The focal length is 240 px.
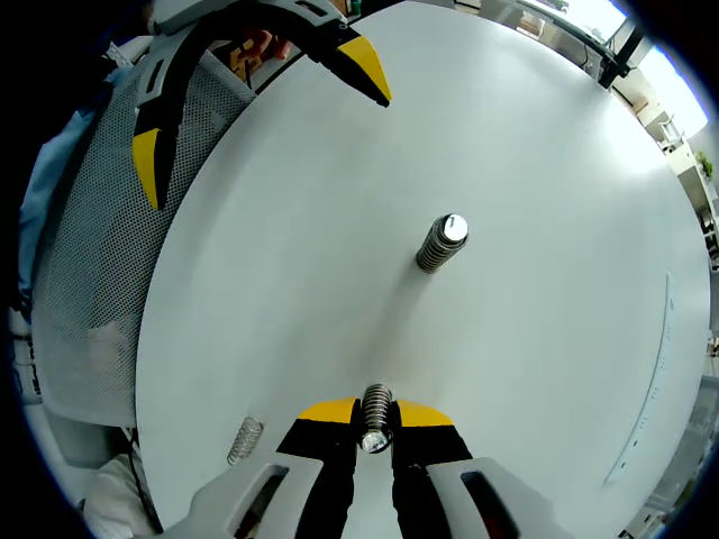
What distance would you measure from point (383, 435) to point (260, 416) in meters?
0.11

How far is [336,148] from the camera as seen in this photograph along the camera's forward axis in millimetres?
160

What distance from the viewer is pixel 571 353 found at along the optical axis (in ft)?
0.43

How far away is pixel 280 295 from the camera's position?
0.489 feet

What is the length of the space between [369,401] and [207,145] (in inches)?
11.65

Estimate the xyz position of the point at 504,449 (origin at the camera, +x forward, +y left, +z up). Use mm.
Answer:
(127, -100, -120)

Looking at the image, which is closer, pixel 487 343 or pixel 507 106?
pixel 487 343

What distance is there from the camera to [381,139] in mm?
159

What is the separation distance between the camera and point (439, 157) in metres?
0.15

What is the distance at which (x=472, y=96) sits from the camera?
163 mm

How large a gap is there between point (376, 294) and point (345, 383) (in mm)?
59

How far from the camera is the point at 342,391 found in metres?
0.14

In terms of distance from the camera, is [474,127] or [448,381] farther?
[474,127]

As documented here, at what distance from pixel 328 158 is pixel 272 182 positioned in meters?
0.05

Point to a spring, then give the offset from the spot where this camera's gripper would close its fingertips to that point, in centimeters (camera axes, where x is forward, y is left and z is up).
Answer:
(375,403), offset (-2.1, 0.1, 0.7)

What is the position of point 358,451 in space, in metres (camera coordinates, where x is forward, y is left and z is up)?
(0.134, 0.008, -0.111)

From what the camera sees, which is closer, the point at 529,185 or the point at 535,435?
the point at 535,435

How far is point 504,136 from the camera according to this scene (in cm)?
15.6
